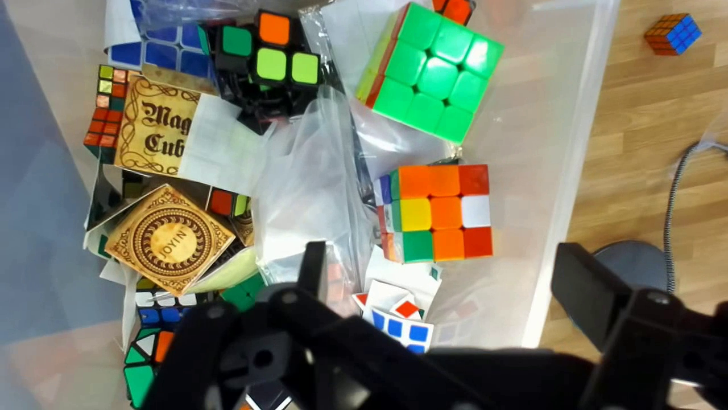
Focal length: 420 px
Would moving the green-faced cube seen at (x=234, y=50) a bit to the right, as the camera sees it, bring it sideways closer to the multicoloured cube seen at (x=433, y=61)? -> yes
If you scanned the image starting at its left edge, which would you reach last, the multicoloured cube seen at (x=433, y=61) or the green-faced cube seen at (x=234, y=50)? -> the multicoloured cube
